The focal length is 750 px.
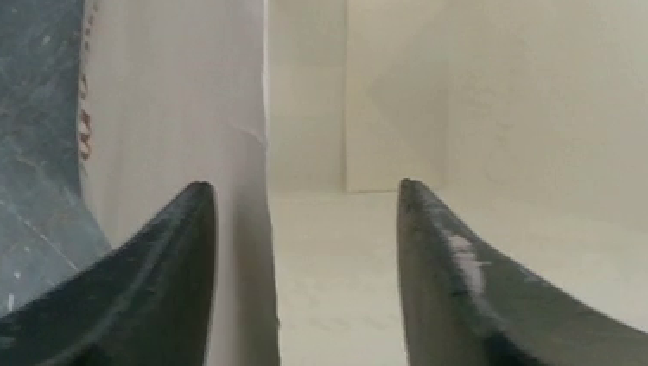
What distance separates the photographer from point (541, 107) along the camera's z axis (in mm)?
324

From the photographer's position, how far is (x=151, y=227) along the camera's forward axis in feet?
0.39

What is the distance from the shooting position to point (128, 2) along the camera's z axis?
0.788 feet

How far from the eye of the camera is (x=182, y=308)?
4.13 inches

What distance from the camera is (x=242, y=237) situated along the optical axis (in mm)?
131

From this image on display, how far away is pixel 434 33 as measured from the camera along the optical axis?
376mm

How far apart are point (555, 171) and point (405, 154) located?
88 millimetres

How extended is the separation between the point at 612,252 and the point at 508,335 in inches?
8.46

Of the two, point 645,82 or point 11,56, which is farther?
point 11,56

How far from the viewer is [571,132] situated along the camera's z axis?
1.015 feet

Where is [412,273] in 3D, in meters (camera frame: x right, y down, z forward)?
(0.014, 0.014, 0.120)

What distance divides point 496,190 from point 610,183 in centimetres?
6.8

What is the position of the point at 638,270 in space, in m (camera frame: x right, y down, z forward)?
(0.106, 0.029, 0.258)

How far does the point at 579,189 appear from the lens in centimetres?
30.4

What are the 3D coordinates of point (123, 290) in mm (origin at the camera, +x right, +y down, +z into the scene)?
(-24, 13, 92)

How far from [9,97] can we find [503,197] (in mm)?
233

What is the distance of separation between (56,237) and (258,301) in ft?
0.86

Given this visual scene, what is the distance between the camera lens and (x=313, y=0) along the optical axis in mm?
357
